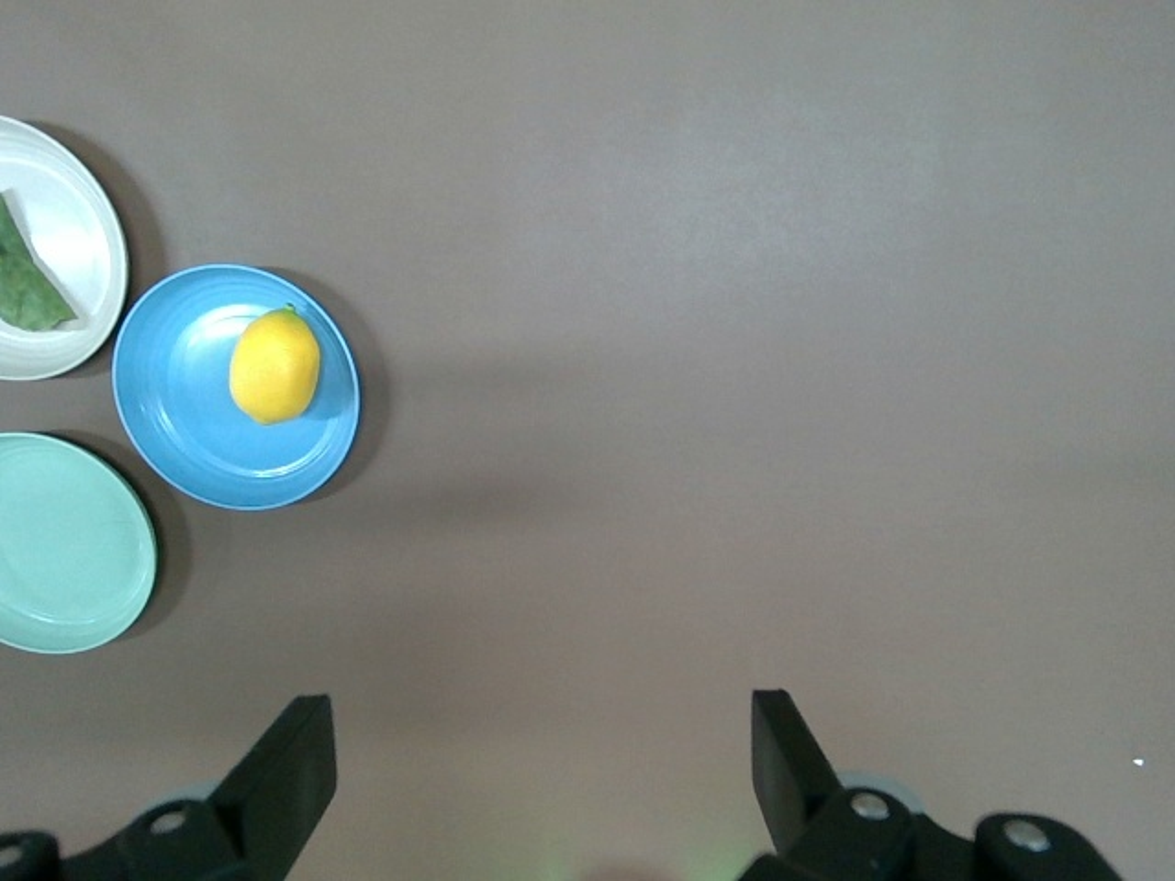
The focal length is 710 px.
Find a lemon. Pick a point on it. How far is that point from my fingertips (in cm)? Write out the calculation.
Where the fingertips would meet: at (545, 702), depth ≈ 16.4 cm
Lemon: at (276, 364), depth ≈ 52.5 cm
Ahead = object depth - fingertip depth = 52.5 - 16.4 = 36.1 cm
Right of the fingertips ≈ -22.3 cm
Down from the fingertips ≈ -11.8 cm
Total distance = √(ahead² + right² + down²) = √(36.1² + (-22.3)² + (-11.8)²) = 44.0 cm
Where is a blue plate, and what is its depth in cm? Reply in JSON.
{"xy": [182, 450], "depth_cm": 59.4}
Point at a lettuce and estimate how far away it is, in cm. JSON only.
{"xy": [28, 287], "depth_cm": 56.0}
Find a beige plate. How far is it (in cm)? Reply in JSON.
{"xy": [76, 221], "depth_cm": 55.6}
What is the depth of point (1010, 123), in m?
0.534
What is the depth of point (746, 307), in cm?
57.0
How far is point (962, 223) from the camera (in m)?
0.551
